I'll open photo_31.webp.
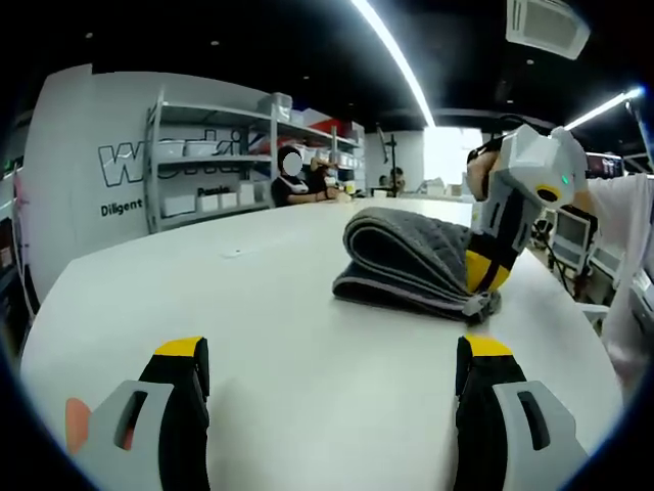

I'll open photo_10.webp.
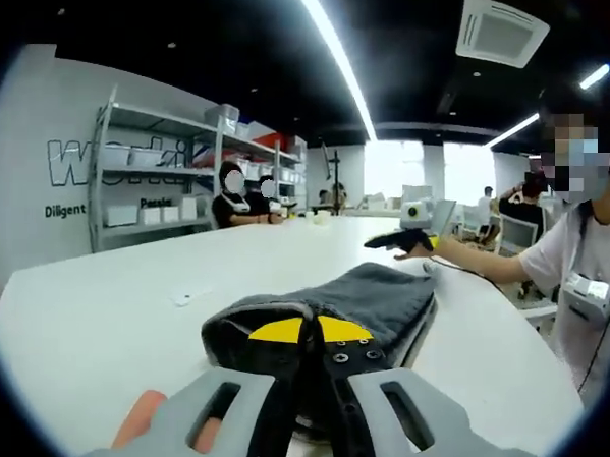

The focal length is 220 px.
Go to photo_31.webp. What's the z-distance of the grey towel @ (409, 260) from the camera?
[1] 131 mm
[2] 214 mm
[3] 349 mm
2
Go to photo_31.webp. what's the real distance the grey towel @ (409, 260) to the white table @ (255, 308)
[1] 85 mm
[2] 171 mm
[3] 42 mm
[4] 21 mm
2
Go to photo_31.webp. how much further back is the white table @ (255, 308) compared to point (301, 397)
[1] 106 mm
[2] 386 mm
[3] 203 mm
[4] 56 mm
1
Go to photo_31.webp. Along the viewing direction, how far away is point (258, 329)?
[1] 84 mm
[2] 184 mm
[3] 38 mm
2
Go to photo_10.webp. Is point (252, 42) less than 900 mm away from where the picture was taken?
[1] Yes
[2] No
2
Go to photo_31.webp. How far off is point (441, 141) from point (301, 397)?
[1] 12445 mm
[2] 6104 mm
2
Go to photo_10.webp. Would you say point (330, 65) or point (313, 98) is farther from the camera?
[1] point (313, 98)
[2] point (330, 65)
1
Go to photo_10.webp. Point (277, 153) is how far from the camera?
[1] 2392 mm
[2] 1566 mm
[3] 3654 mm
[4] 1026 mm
3
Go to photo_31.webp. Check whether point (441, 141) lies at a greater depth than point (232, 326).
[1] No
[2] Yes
2
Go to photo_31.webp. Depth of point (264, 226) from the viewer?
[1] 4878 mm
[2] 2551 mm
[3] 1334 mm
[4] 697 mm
4
